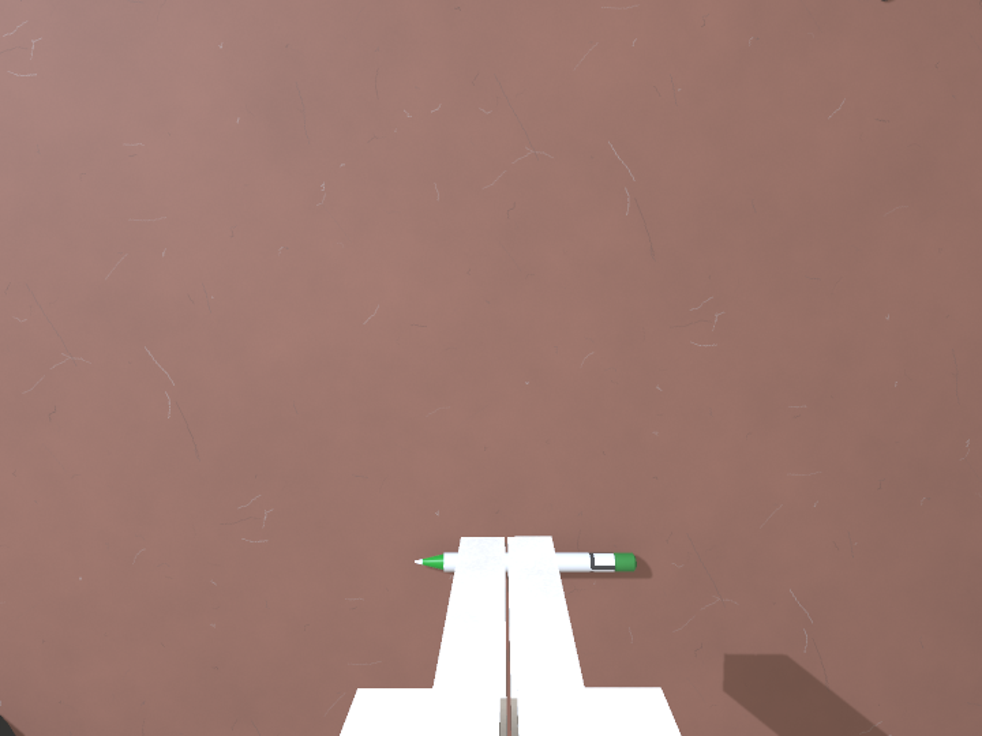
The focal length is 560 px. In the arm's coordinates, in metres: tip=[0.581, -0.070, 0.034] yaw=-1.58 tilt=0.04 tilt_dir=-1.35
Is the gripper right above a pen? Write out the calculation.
Pen: at (563, 559)
Where the gripper would land: (496, 475)
Offset right in the image: about 0.029 m
Offset up in the image: about -0.038 m
Image right, in the arm's axes = (cos(yaw), sin(yaw)) = (cos(-1.58), sin(-1.58)) = (-0.009, -1.000)
Image up, in the arm's axes = (-sin(yaw), cos(yaw)) = (1.000, -0.009)
Move = offset right * image right + offset up * image up = 0.029 * (-0.009, -1.000) + (-0.038) * (1.000, -0.009) = (-0.038, -0.029) m
Target = tip + move = (0.581, -0.070) + (-0.038, -0.029) = (0.543, -0.099) m
Distance to move = sqrt((-0.038)^2 + (-0.029)^2) = 0.048 m
Lined up (within 0.02 m)? 0.048 >= 0.02, so no
